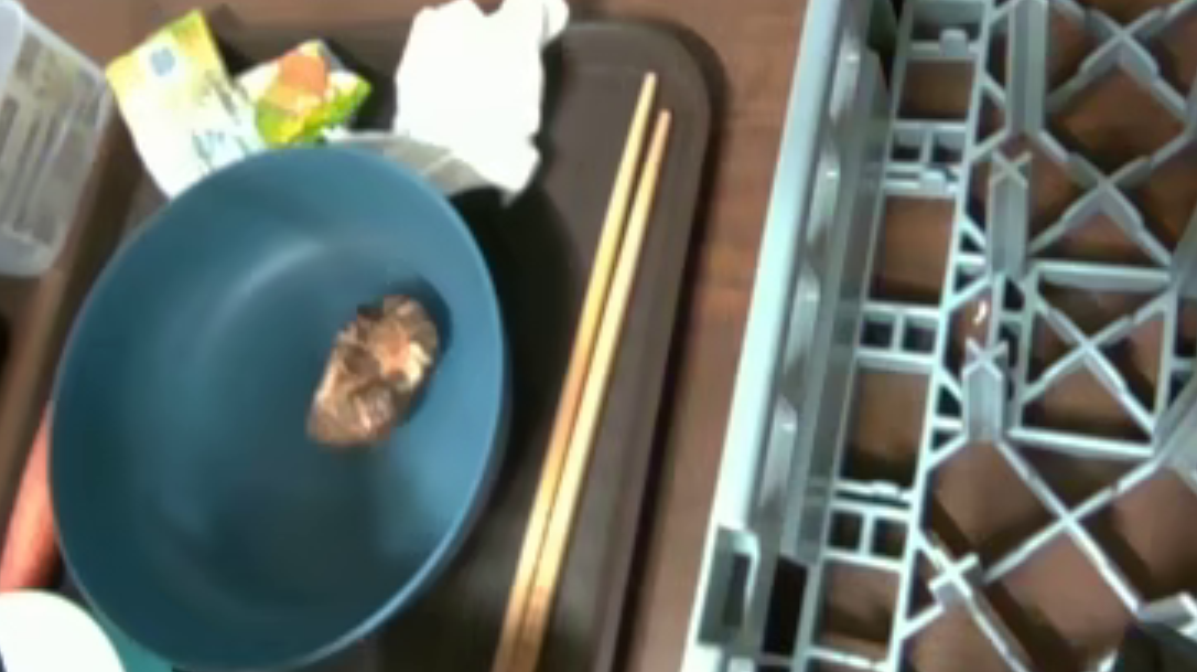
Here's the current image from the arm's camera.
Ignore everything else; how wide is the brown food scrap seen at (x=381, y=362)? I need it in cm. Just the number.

3.6

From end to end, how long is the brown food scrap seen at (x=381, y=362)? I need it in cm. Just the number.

6.0

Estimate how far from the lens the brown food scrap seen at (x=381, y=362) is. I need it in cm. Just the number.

41.5

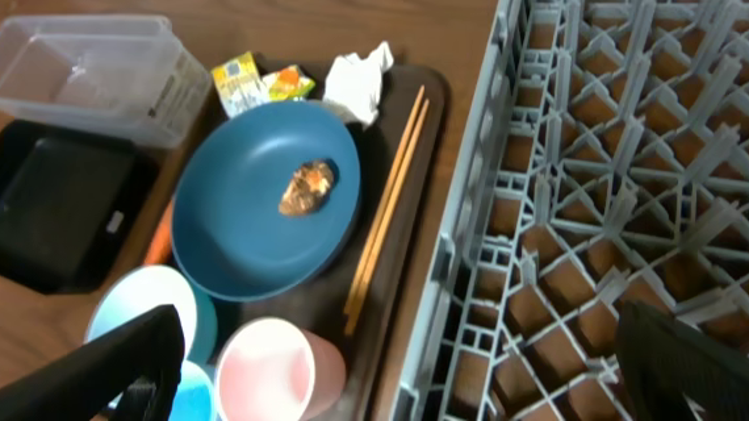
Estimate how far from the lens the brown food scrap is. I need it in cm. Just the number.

42.4

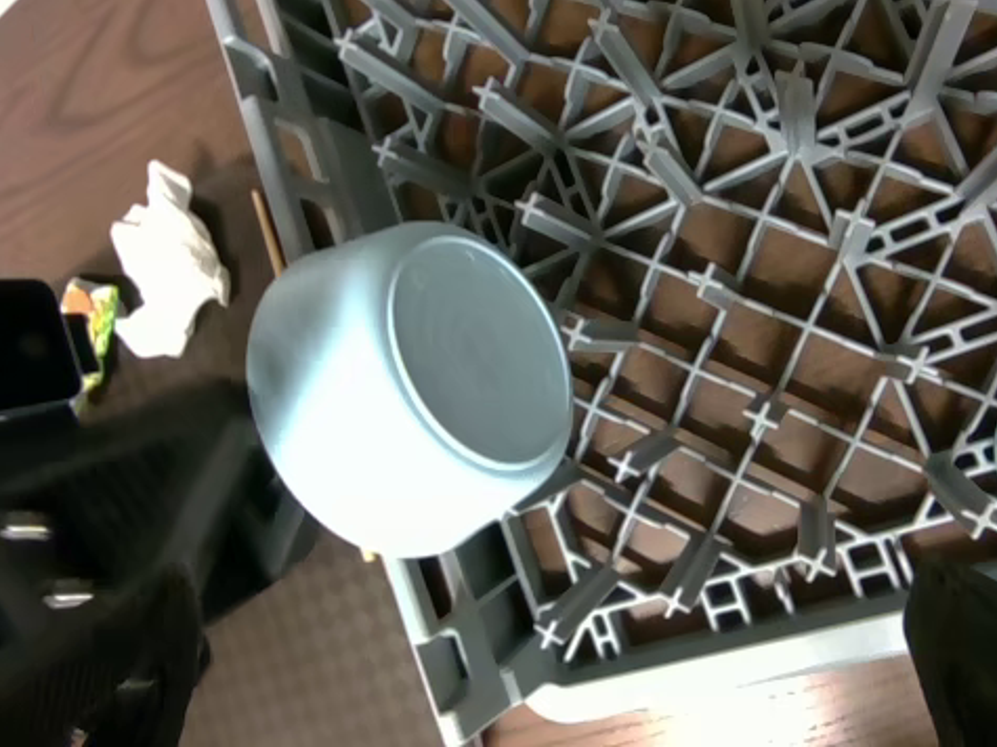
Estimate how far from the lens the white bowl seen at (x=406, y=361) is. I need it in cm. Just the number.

19.3

